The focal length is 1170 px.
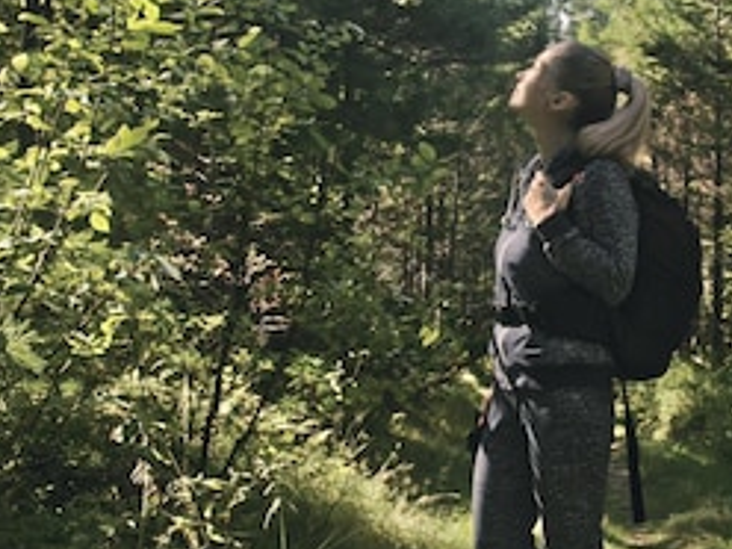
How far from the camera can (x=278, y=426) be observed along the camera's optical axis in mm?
5311

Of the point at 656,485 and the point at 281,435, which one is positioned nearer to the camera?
the point at 281,435

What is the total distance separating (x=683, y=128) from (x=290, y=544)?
69.6ft

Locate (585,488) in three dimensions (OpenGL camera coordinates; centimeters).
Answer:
(67, -65, -352)

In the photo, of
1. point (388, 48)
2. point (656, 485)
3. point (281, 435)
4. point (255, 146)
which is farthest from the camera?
point (388, 48)

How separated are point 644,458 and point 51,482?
1025 centimetres

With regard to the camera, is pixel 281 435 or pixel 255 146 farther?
pixel 281 435

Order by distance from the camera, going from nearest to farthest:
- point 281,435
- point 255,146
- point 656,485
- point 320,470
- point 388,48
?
point 255,146 < point 281,435 < point 320,470 < point 656,485 < point 388,48

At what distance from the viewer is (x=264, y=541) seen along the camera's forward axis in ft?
17.7

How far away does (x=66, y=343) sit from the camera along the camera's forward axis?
141 inches

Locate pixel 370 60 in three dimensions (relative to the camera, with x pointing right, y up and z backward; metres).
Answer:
(0.08, 3.02, -16.52)

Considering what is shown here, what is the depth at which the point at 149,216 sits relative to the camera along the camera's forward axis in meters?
4.00

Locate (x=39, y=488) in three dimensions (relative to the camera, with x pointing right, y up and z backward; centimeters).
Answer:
(-102, -67, -386)

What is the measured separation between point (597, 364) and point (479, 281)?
3058 centimetres

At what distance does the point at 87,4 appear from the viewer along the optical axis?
3.59 metres

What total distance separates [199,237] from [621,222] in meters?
1.88

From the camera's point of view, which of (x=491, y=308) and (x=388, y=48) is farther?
(x=388, y=48)

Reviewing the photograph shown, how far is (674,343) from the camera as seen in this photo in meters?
3.51

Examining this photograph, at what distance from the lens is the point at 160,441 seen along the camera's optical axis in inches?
191

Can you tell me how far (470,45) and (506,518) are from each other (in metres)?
16.7

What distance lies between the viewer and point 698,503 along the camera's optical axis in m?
9.74

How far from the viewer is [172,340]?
444 cm

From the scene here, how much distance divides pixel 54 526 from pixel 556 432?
144 cm
